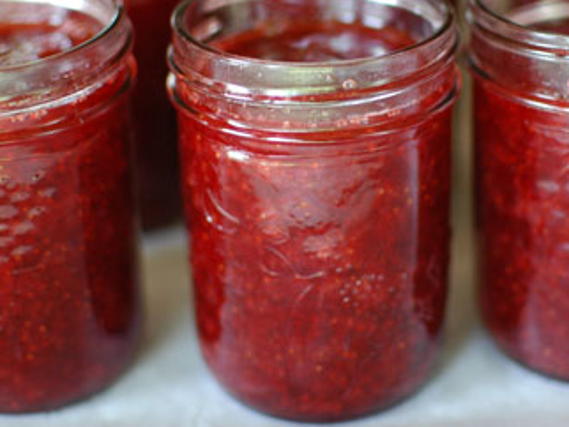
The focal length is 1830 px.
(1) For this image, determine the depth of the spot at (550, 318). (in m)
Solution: 0.467 m
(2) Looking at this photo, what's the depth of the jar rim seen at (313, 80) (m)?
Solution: 0.423 m
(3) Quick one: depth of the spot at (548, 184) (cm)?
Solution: 45.0 cm
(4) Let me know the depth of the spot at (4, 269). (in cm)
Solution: 44.6 cm
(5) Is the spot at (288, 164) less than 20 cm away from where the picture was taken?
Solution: no
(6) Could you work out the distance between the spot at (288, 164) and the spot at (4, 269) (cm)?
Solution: 7.6 cm
